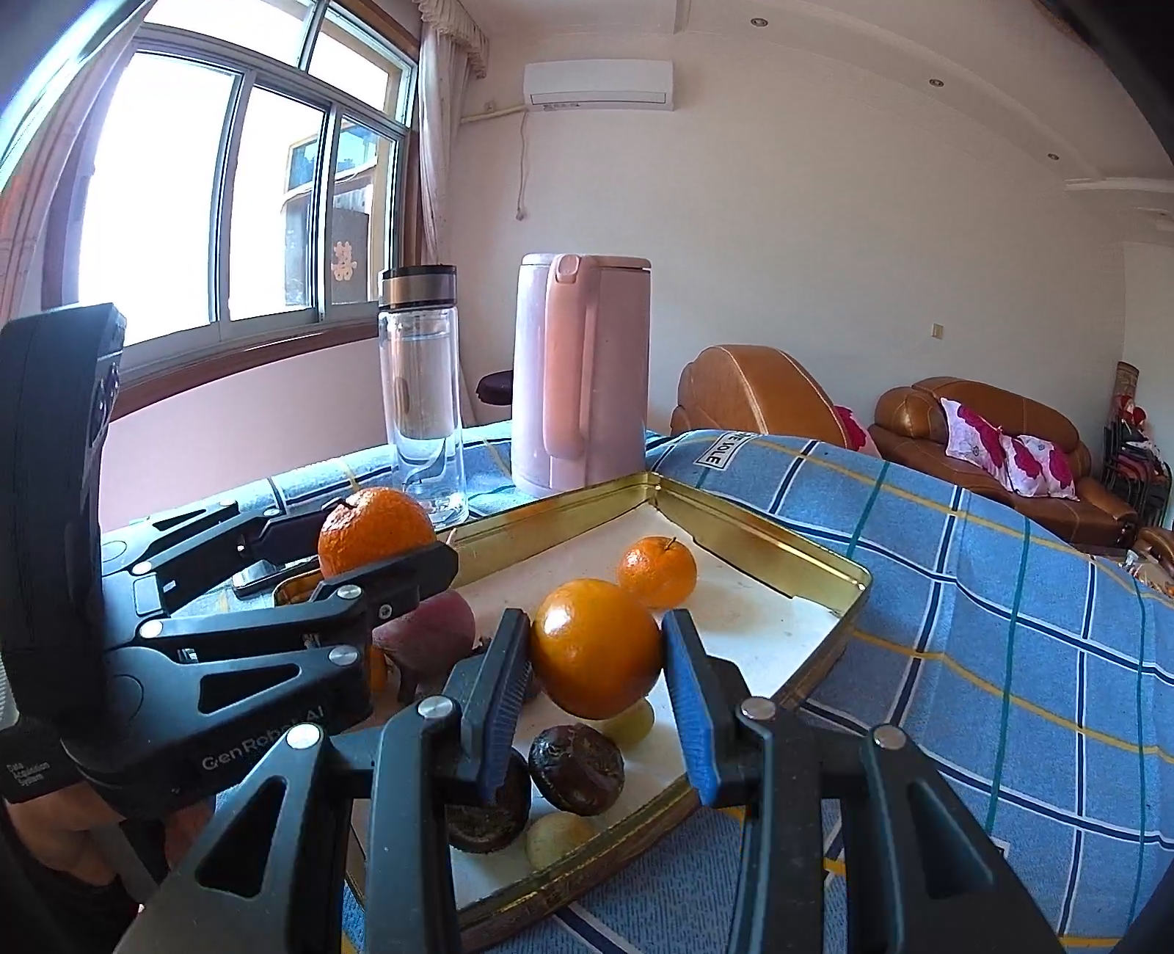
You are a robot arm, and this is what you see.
**Moving from the smooth orange located at <376, 525> to the dark purple fruit located at <577, 766>, does the horizontal pixel coordinate increase?
a. yes
b. no**
a

**Someone faces the lens and wants the smooth orange located at <376, 525>. Starting from the small orange fruit located at <593, 641>, which way should they reach, their right or left?
a. left
b. right**
b

**Cutting away the image from the bottom up, is the dark purple fruit located at <577, 766> gone before the smooth orange located at <376, 525>?
a. yes
b. no**
a

